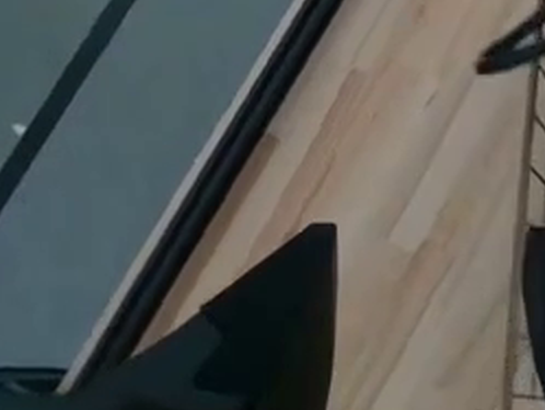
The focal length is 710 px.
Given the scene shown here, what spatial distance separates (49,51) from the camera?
6.082ft

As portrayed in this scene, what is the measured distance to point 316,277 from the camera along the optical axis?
0.287ft

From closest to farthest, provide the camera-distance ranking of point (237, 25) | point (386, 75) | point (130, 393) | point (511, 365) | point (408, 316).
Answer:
point (130, 393), point (511, 365), point (408, 316), point (386, 75), point (237, 25)

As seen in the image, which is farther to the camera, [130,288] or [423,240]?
[130,288]

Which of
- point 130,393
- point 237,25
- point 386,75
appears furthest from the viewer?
point 237,25

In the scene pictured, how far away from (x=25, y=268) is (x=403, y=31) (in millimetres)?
1364

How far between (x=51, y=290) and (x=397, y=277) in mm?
1302

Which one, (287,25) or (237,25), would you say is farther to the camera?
(237,25)

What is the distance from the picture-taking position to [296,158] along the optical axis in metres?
0.546

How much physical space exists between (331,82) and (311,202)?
97mm

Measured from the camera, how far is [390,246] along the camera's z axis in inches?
19.69

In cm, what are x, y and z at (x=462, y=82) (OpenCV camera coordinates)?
(14.1, -9.0, 50.6)

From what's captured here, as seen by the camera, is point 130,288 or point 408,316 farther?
point 130,288

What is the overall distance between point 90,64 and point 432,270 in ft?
4.816

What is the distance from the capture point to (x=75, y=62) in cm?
181.0

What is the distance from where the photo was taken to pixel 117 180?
5.469 ft

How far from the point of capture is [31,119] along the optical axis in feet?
5.963

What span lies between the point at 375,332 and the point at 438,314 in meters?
0.046

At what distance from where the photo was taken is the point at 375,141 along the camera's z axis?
0.523m

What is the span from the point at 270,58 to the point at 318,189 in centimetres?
11.4

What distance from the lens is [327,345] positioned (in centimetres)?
9.8

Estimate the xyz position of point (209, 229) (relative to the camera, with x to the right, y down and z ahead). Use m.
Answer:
(-0.046, 0.017, 0.562)

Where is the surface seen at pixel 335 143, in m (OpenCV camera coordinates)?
(0.049, -0.047, 0.536)
